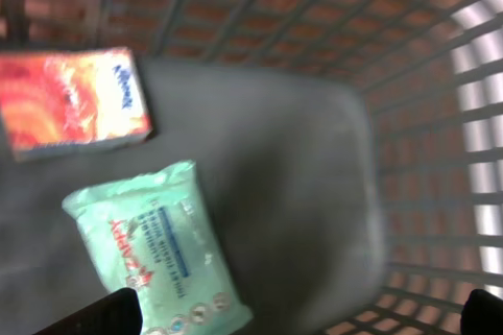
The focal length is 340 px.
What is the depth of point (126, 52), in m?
0.21
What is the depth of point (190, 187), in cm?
23.8
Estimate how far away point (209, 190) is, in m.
0.26
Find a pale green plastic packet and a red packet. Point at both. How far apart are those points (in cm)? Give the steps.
Pale green plastic packet: pixel (140, 214), depth ~ 21.1 cm
Red packet: pixel (70, 100), depth ~ 19.0 cm
Offset in the image plane ~ 7.3 cm
Depth offset = 21.1 - 19.0 = 2.1 cm
Total distance = sqrt(offset in the image plane**2 + depth offset**2) = sqrt(7.3**2 + 2.1**2) = 7.6 cm
